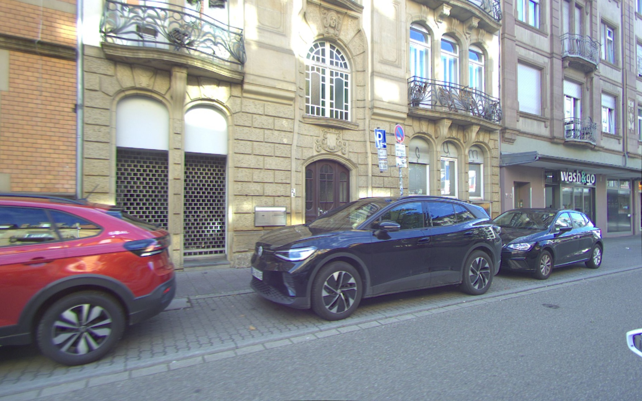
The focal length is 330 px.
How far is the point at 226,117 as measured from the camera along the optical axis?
25.1 feet

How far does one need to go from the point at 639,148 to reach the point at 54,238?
26459 mm

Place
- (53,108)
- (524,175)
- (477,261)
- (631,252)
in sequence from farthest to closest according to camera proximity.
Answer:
(524,175) → (631,252) → (53,108) → (477,261)

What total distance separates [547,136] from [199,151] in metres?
14.1

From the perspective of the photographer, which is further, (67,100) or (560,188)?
(560,188)

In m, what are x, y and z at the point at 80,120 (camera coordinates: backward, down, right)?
(-6.18, -1.49, -4.57)

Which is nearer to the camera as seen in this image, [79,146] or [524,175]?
[79,146]

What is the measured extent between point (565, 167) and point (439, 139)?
7.59 metres

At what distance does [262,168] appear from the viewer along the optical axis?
7.90 metres

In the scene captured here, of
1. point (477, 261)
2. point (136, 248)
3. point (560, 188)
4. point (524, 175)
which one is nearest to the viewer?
point (136, 248)

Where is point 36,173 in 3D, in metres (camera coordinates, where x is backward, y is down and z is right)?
(-5.89, -0.51, -5.13)

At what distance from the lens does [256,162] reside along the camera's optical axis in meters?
7.82

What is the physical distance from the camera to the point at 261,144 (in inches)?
309

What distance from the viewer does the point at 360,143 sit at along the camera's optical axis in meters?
9.41

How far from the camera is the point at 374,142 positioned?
24.5 feet

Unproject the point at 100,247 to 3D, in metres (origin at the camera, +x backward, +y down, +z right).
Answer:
(-3.18, 0.41, -2.15)

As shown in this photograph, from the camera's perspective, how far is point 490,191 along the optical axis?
12.2 metres

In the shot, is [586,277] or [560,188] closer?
[586,277]

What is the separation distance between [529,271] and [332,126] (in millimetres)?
5736

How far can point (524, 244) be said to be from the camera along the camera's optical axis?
6.87m

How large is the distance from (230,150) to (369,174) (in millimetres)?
3961

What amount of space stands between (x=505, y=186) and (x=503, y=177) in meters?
0.32

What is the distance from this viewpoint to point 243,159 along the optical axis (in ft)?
25.2
